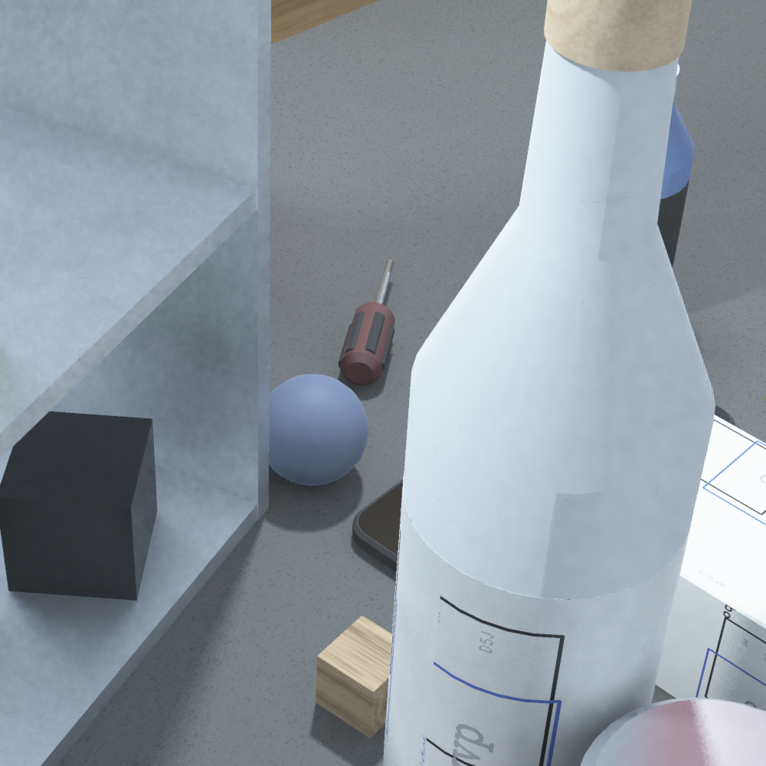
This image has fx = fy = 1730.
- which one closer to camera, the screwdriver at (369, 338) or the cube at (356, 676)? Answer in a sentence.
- It's the cube.
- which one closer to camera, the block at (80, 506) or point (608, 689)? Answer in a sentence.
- It's point (608, 689).
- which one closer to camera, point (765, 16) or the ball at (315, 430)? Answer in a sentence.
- It's the ball at (315, 430).
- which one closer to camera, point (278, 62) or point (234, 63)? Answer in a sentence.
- It's point (234, 63).
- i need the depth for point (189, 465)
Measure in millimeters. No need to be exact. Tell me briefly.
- About 654 mm from the camera.
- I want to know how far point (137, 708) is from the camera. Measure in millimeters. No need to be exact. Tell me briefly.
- Depth: 583 mm.
